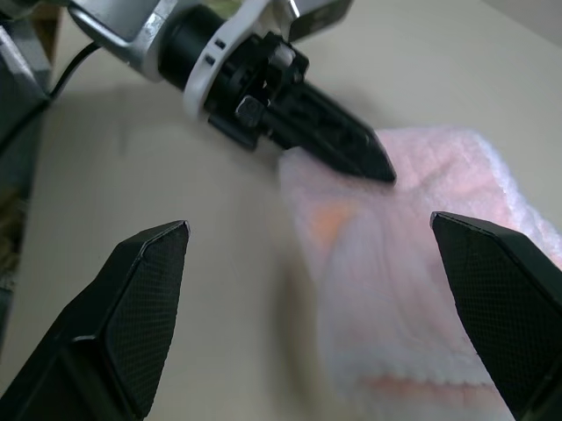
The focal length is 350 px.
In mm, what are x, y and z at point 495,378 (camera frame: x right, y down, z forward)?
(47, 36, 74)

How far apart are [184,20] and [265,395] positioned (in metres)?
0.196

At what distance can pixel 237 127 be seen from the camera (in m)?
0.207

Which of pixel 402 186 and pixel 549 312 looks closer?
pixel 549 312

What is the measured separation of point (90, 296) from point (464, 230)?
0.281 feet

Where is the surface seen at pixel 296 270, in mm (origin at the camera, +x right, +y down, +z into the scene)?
(10, 32, 181)

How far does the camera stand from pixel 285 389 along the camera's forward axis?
14.9 cm

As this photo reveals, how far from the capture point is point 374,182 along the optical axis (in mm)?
200

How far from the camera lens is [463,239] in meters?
0.087

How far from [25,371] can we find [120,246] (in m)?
0.028

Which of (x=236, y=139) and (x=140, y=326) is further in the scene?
(x=236, y=139)

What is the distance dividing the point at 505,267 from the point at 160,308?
2.91 inches

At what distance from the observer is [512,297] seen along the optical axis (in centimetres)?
6.8

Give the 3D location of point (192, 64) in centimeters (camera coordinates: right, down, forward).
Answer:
(-4.7, -8.2, 19.4)

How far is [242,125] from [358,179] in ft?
0.247

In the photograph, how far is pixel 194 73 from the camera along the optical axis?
18.8 cm

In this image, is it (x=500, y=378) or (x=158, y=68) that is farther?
(x=158, y=68)

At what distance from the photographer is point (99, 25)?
0.185 metres

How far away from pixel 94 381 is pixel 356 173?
0.167 m

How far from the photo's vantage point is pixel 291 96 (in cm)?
19.6

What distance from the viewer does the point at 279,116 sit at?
0.197 m
